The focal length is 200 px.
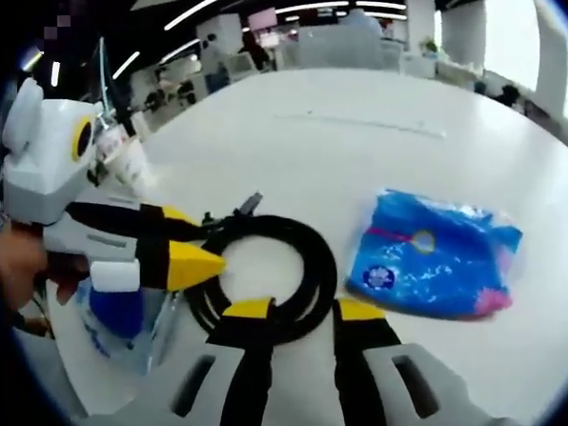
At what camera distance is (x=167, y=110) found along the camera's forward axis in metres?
3.835

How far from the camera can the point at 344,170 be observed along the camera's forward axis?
0.681 feet

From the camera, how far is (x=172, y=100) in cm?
351.8

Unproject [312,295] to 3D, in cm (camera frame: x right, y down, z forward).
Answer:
(1.8, 5.4, 12.4)

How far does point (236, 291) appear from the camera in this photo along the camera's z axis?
14.1 cm

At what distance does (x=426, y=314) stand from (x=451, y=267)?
36 millimetres

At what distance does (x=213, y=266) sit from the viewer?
0.109 metres

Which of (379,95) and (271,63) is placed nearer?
(379,95)

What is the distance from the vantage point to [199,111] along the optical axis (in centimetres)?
53.3

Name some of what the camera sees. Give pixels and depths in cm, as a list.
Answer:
- blue-printed plastic packet (435, 254): 10.8 cm

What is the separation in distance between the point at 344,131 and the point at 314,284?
0.224m

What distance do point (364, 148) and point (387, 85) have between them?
39.0cm

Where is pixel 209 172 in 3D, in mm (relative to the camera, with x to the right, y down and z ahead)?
(-102, -53, 257)

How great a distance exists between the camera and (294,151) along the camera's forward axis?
0.250m

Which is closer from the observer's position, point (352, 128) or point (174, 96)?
point (352, 128)

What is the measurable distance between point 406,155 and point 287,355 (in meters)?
0.241

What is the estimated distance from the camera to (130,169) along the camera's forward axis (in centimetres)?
22.9
